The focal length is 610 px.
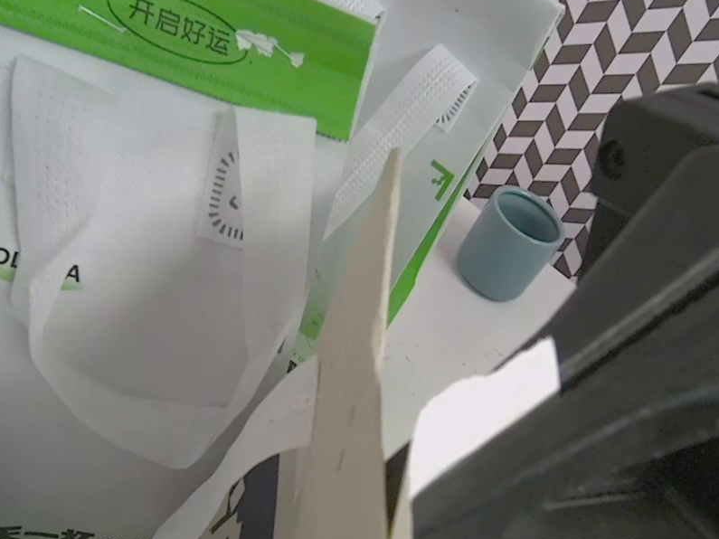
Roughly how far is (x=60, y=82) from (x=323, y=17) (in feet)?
0.250

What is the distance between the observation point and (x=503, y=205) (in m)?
0.579

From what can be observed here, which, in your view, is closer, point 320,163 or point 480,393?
point 480,393

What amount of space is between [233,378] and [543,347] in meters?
0.132

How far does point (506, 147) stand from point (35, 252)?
0.615 m

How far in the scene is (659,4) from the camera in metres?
0.604

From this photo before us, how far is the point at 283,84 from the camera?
0.622 ft

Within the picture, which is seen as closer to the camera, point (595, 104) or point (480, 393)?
point (480, 393)

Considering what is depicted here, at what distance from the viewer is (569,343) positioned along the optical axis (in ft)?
0.305

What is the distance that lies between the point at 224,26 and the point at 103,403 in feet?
0.373

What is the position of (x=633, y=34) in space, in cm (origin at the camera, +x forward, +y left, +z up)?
(62.2, -25.0, 19.6)

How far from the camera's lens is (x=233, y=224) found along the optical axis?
192 millimetres

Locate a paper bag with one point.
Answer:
(354, 394)

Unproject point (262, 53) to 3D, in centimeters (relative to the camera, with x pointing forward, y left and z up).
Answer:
(18.5, 2.8, 5.7)

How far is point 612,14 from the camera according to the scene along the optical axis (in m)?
0.625

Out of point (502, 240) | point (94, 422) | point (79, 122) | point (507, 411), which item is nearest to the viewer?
point (507, 411)

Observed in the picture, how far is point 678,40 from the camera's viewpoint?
0.607 m

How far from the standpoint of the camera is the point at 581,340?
0.092 m
